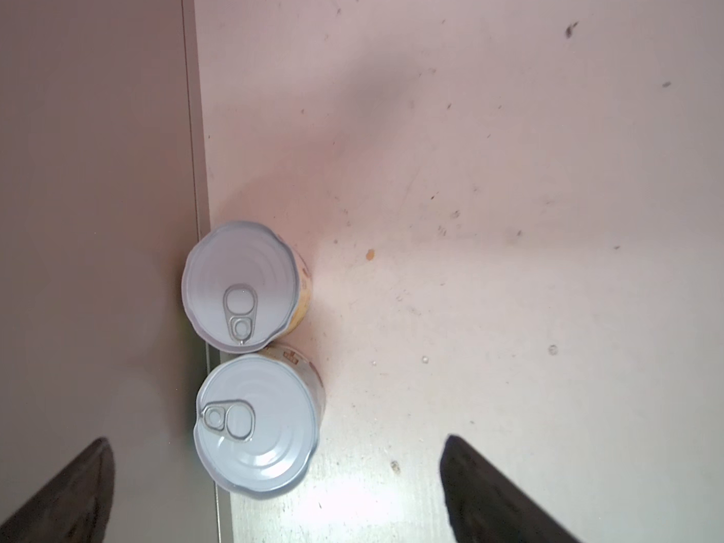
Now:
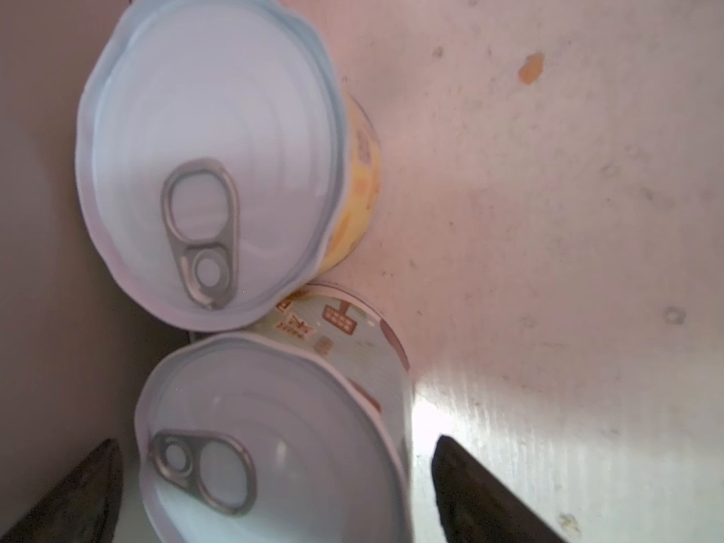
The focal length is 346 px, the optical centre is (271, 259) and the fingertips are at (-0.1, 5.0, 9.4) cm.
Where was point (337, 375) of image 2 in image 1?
[292, 370]
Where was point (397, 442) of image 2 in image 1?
[316, 404]
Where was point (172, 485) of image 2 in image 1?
[211, 430]
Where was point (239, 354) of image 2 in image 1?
[252, 362]
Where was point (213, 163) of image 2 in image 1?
[247, 285]
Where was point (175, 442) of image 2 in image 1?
[215, 409]
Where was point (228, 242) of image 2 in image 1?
[251, 316]
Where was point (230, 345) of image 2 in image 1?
[248, 359]
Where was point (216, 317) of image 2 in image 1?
[244, 346]
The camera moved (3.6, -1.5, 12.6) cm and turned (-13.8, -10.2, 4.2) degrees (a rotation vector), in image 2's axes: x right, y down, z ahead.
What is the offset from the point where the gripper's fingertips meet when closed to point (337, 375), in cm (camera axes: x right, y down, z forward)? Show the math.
Match in image 1: (292, 370)
Lens distortion: small, but non-square pixels can throw off triangulation
Depth: about 7.7 cm
Right of the camera: about 1.5 cm
Down from the camera: about 2.4 cm
From the fingertips = (right, down, depth) - fingertips = (1.5, 2.4, 7.7) - (-0.1, 5.0, 9.4) = (1.6, -2.6, -1.7) cm
Between the fingers? no
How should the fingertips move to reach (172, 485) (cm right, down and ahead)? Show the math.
Match in image 1: (211, 430)
Lens distortion: small
Corrected for the turn = (211, 430) rotated by (13.8, 10.2, -4.2) degrees = (284, 336)
Parallax in y = 336 - 485 = -149 px
Pixels from centre = 336 - 259 = 77 px
Depth = (focal length * move down - pixels from centre * move ahead) / parallax = (346 * (-1.5) - 77 * 12.6) / (-149) = (-519 - 970.2) / (-149) = -1489.2 / (-149) = 10.0 cm
Right of the camera: about -2.8 cm
Down from the camera: about 6.1 cm
From the fingertips = (right, down, depth) - fingertips = (-2.8, 6.1, 10.0) - (-0.1, 5.0, 9.4) = (-2.7, 1.1, 0.6) cm
Between the fingers? maybe
